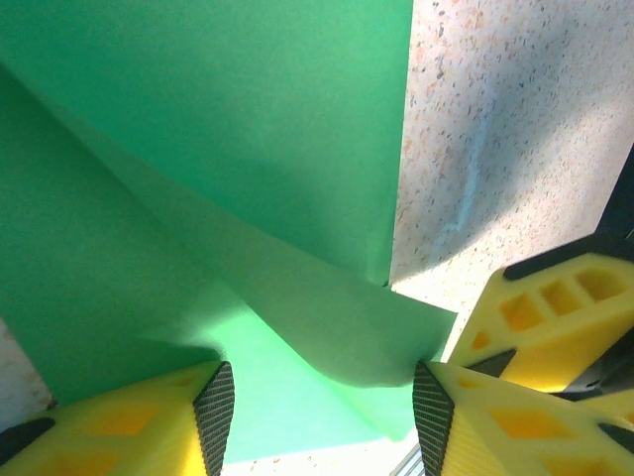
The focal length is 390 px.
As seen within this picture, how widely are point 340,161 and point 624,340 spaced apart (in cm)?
10.5

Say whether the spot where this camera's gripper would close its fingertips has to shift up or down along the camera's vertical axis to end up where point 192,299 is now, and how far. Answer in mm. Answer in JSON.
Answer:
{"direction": "up", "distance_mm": 21}

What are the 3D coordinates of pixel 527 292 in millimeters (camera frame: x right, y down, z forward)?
(63, 16, 115)

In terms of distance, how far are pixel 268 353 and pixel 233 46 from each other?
0.07 metres

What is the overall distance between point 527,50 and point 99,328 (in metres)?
0.17

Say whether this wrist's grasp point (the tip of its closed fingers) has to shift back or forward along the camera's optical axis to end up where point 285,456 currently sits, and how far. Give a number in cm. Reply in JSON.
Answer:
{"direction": "forward", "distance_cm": 4.0}

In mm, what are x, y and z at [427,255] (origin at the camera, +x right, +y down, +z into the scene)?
(44, 7, 152)

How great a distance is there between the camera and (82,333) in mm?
65

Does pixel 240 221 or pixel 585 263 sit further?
pixel 585 263

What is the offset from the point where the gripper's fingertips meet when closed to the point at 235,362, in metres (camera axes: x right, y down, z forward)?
(-0.022, -0.003, 0.003)

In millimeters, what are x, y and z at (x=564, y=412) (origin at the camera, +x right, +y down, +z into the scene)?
(42, 29, 64)

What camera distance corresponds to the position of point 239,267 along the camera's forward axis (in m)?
0.08

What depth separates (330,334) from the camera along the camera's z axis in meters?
0.11

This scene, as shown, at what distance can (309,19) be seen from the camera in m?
0.07

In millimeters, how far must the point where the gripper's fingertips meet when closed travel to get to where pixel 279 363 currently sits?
20

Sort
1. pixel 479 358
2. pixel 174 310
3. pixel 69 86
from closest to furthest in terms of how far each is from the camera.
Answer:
pixel 69 86 < pixel 174 310 < pixel 479 358

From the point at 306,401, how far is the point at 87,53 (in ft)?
0.37

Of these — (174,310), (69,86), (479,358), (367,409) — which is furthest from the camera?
(367,409)

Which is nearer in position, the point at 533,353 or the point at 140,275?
the point at 140,275

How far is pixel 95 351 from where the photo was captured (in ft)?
0.22

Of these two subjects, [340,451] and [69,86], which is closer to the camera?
[69,86]

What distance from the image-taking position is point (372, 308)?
10.5cm

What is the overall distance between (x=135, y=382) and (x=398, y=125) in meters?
0.09

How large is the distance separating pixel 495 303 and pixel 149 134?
104 millimetres

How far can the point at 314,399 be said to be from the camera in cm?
13.1

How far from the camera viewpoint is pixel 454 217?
0.16m

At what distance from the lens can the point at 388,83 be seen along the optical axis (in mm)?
97
